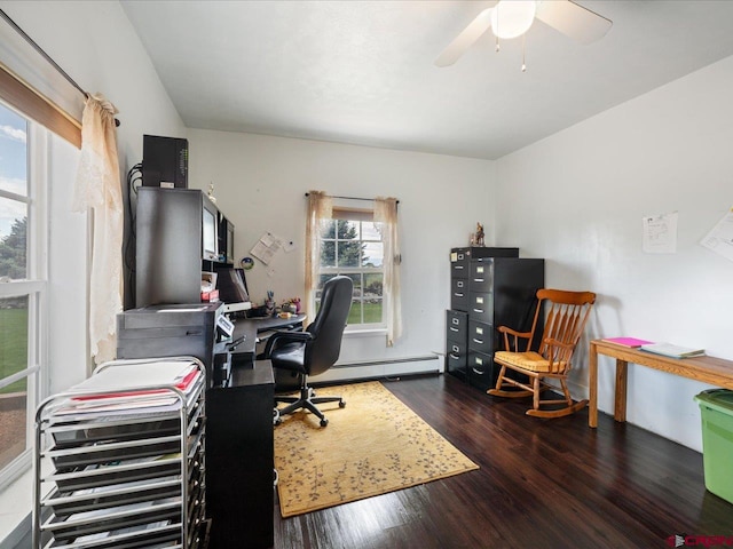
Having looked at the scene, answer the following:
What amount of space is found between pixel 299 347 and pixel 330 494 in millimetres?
1257

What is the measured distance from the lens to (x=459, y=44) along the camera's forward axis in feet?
5.14

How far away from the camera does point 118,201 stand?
1440mm

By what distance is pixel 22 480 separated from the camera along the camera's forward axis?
1.13 m

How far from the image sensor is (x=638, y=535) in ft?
4.79

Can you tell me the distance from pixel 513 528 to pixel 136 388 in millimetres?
1730

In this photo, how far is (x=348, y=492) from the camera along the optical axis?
1758 mm

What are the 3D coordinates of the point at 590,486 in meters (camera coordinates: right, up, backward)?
(1.26, -1.20, -1.79)

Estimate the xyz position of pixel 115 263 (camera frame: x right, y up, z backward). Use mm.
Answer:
(-1112, 48, -1407)

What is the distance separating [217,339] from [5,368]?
667mm

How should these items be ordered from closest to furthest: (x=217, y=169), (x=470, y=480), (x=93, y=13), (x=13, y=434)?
(x=13, y=434) → (x=93, y=13) → (x=470, y=480) → (x=217, y=169)

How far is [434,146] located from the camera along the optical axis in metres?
3.64

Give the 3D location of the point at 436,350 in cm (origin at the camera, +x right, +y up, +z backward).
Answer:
(86, -93, -390)

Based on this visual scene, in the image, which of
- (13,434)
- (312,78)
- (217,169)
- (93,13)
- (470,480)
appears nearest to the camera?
(13,434)

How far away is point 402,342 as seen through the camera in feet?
12.4

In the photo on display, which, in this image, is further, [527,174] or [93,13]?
[527,174]

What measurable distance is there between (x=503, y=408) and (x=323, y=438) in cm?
160

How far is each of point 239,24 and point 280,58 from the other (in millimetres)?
322

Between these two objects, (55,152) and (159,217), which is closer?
(55,152)

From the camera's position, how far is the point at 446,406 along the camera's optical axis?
288cm

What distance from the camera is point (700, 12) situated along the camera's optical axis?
5.45 feet

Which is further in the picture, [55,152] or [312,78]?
[312,78]

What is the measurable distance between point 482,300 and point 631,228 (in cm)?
135
